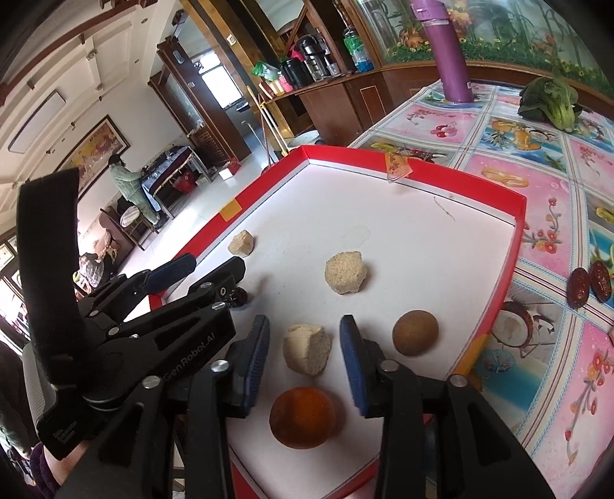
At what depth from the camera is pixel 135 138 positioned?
328.1 centimetres

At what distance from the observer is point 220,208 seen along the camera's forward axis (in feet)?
8.073

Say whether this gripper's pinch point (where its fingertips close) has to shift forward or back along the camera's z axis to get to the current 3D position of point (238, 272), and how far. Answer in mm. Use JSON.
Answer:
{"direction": "forward", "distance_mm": 38}

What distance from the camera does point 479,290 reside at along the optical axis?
0.116m

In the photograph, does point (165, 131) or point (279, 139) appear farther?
point (165, 131)

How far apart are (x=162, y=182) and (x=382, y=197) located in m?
3.601

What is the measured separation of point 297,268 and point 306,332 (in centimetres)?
7.3

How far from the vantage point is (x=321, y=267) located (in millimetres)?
179

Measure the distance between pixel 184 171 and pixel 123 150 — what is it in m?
1.594

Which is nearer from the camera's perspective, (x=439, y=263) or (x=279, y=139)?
(x=439, y=263)

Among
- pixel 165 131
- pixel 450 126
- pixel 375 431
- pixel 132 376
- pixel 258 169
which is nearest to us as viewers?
pixel 132 376

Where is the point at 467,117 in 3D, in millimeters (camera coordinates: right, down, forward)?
(254, -222, 253)

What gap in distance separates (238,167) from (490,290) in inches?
137.75

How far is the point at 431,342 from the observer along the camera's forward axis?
0.104m

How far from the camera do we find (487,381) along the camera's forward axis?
0.279 feet

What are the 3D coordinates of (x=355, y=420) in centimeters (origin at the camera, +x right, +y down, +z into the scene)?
(2.7, 8.5, 10.2)

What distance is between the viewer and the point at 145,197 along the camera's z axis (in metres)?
2.924

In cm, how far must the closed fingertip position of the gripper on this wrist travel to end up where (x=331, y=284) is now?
3.5

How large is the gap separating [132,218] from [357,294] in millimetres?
3801

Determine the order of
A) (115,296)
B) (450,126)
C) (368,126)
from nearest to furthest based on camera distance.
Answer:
1. (115,296)
2. (450,126)
3. (368,126)

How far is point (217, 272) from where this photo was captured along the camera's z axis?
0.148m

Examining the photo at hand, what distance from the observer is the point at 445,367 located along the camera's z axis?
0.100m

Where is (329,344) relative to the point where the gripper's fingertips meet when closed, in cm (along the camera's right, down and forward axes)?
(1.3, 1.3, 0.2)

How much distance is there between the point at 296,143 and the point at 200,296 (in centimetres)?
190.7

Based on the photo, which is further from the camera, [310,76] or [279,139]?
[279,139]

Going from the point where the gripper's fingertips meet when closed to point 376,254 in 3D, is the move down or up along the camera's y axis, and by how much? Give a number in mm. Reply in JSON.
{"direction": "up", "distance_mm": 40}

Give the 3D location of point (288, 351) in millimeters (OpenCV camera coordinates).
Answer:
(-8, 50, 121)
